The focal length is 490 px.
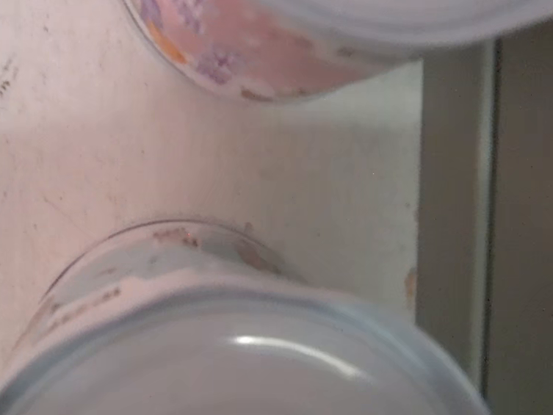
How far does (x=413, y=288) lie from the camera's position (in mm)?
132

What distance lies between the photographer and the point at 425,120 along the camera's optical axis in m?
0.128

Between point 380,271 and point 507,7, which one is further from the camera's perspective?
point 380,271

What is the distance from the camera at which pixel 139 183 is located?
0.110 metres

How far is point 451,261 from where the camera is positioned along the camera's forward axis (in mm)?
125

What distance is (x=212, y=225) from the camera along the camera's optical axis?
11.5cm

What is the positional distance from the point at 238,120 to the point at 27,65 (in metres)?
0.049

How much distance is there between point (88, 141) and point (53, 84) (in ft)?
0.046

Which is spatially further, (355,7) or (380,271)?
(380,271)

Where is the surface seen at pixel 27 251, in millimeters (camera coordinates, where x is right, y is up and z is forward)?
(-57, -9, 103)

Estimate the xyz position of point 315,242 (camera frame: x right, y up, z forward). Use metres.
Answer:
(0.008, -0.008, 0.123)

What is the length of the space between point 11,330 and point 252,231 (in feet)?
0.198

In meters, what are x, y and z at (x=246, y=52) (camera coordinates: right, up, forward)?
(-0.005, 0.022, 0.076)

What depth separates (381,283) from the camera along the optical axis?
12.9 centimetres

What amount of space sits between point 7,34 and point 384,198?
0.094 m

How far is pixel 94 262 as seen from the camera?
10.2 centimetres

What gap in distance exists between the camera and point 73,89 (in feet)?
0.341

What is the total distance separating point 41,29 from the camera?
0.331ft
